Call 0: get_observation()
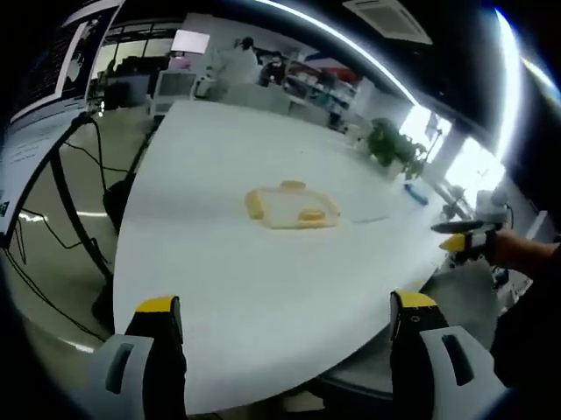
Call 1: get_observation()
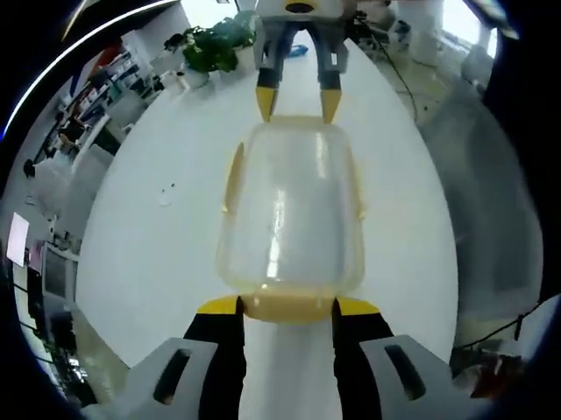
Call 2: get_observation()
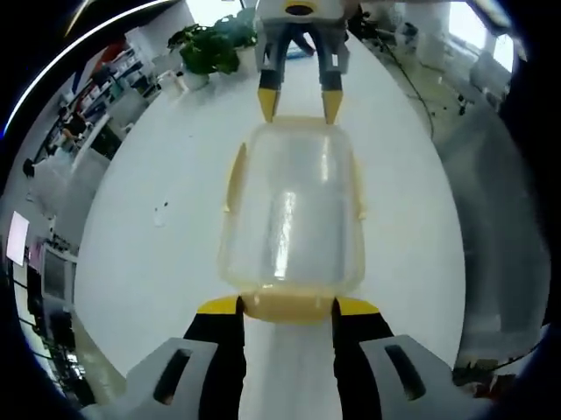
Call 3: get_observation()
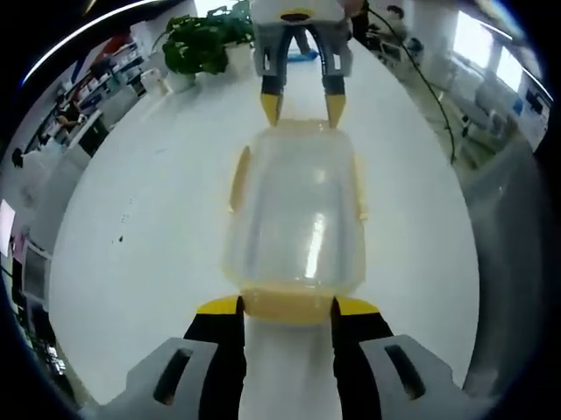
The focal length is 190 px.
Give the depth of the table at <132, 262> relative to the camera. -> About 0.214 metres
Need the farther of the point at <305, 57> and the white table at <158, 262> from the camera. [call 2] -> The point at <305, 57>
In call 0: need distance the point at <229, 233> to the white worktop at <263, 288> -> About 0.102 metres
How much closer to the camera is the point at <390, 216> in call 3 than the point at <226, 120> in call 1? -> 0.242 metres
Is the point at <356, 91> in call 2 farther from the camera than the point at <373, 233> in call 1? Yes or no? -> Yes
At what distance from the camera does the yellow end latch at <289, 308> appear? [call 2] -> About 0.113 metres
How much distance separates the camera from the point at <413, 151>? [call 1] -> About 0.313 metres
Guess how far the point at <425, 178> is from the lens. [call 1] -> About 0.284 metres
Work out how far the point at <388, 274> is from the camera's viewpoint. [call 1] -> About 0.236 metres
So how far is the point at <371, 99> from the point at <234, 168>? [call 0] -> About 6.615 metres
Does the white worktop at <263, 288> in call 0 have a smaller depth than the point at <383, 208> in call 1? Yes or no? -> Yes
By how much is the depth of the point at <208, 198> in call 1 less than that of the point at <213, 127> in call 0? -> 0.242 metres
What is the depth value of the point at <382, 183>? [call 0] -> About 0.775 metres
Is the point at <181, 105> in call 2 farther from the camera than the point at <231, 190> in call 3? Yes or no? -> Yes
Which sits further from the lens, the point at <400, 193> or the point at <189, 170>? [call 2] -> The point at <189, 170>
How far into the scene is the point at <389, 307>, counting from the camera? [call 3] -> About 0.162 metres
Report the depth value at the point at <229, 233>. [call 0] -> About 0.278 metres
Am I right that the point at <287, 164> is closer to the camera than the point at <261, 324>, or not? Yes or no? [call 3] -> No
